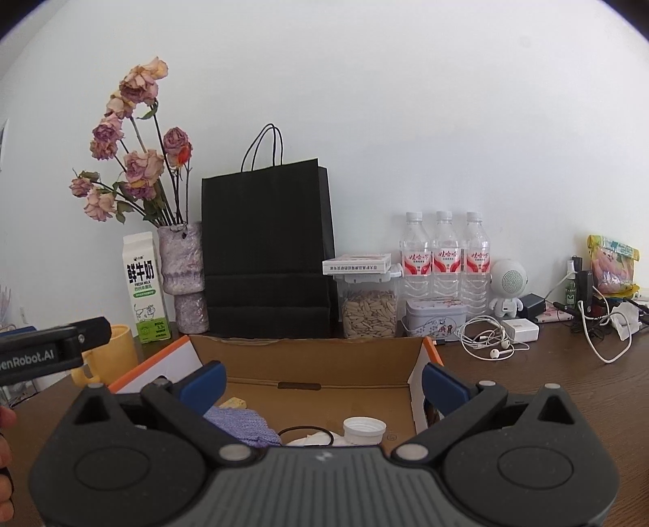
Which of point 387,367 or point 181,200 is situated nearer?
point 387,367

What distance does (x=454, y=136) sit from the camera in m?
0.54

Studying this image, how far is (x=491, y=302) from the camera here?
1.863 ft

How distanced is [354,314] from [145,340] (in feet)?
1.47

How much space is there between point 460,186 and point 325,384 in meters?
0.48

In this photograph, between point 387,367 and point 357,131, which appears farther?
point 357,131

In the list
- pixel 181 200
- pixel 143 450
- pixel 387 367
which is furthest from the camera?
pixel 181 200

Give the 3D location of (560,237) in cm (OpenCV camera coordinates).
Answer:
(54.2, -12.7, 53.3)

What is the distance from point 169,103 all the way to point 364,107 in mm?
523

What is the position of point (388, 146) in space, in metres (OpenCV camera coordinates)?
(0.131, -0.305, 0.566)

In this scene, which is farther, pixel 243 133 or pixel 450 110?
pixel 243 133

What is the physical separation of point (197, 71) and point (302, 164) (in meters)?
0.48

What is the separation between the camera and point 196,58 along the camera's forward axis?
577 mm

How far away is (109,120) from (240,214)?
33.8cm

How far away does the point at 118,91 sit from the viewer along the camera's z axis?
0.40 meters

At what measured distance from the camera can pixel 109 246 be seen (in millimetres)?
742

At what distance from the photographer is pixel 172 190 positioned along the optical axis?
0.61m

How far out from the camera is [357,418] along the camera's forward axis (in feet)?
0.93

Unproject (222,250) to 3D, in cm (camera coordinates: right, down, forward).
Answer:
(-20.2, -8.2, 56.4)

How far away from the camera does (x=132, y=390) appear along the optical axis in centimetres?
27.1

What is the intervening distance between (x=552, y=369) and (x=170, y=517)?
48.0 centimetres

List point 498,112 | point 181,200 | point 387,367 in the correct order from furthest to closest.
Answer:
point 181,200
point 498,112
point 387,367

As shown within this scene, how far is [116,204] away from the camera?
0.51m
